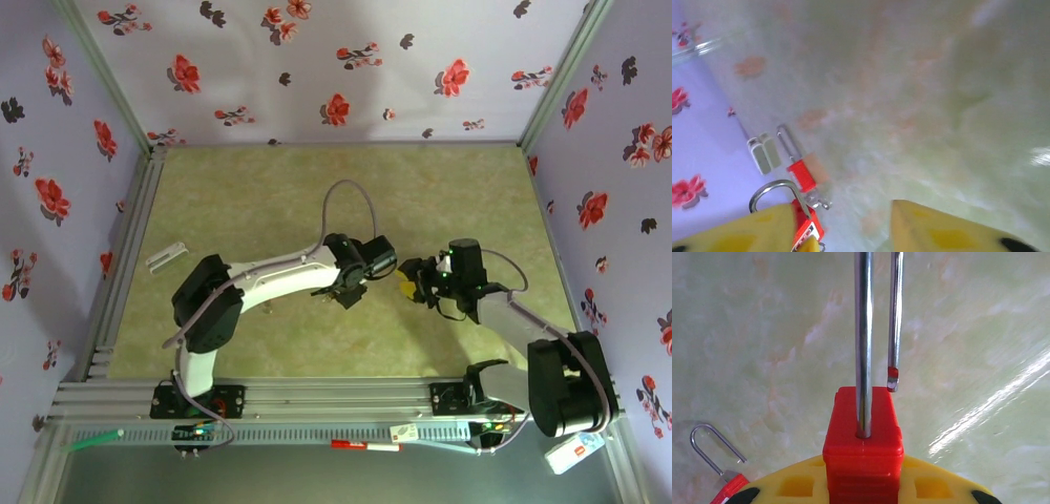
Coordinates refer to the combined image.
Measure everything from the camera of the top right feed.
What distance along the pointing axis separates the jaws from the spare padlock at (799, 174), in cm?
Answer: 23.7
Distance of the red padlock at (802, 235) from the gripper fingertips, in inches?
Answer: 4.4
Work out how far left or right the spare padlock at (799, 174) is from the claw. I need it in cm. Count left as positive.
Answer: +5.6
